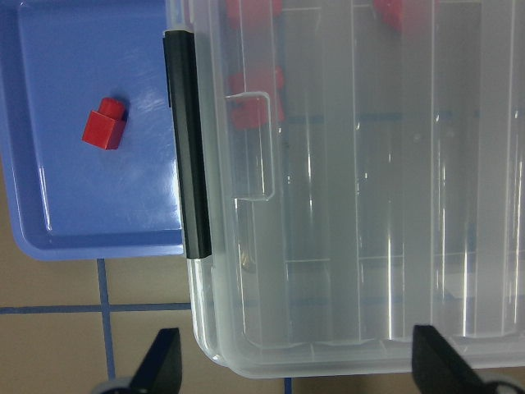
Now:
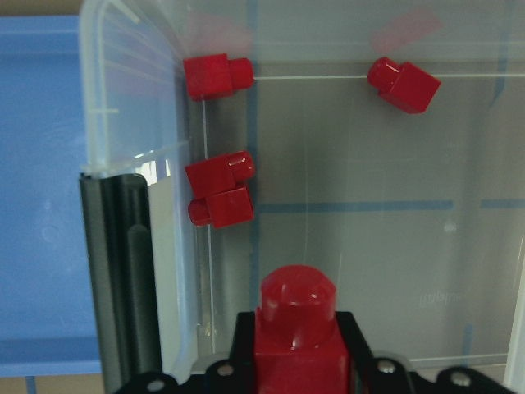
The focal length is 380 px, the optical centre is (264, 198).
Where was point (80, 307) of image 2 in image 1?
[143, 206]
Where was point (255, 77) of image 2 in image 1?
[282, 10]
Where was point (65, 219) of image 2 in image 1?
[132, 131]
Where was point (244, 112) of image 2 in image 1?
[273, 39]
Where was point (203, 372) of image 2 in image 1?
on the gripper
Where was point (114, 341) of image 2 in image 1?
[186, 154]
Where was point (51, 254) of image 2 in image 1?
[121, 160]
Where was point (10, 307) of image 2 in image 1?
[87, 206]
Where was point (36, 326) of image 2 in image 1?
[107, 223]
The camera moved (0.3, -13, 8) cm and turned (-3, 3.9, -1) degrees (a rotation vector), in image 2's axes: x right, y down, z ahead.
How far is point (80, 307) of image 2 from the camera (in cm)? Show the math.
Match in image 1: (143, 206)
Lens distortion: small
Without the rotation = (143, 206) rotated by (3, -3.9, 1) degrees = (114, 184)
Parallax in y = 184 − 307 = -123 px
Pixels from centre = 184 − 198 = -14 px
Depth = (focal length × move down − pixels from centre × move ahead) ÷ parallax = (380 × (-13) − (-14) × 8) ÷ (-123) = (-4940 − (-112)) ÷ (-123) = -4828 ÷ (-123) = 39.3 cm
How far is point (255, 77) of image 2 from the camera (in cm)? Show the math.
Match in image 1: (282, 10)
Lens distortion: small
Without the rotation = (282, 10) rotated by (3, -3.9, 1) degrees = (260, -15)
Parallax in y = -15 − 77 = -92 px
Pixels from centre = -15 − 198 = -213 px
Depth = (focal length × move down − pixels from centre × move ahead) ÷ parallax = (380 × (-13) − (-213) × 8) ÷ (-92) = (-4940 − (-1704)) ÷ (-92) = -3236 ÷ (-92) = 35.2 cm
